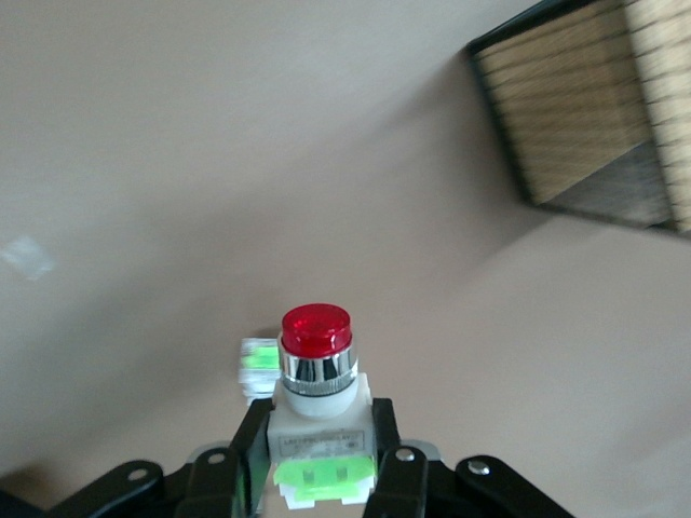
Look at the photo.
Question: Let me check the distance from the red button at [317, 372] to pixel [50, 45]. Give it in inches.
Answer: 12.4 inches

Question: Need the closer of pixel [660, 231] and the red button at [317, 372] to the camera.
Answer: The red button at [317, 372]

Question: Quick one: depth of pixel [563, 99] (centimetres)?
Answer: 29.8 centimetres

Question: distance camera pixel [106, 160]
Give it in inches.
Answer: 12.5 inches

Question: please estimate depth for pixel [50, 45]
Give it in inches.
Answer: 11.4 inches

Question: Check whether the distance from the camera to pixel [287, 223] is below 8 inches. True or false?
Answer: False

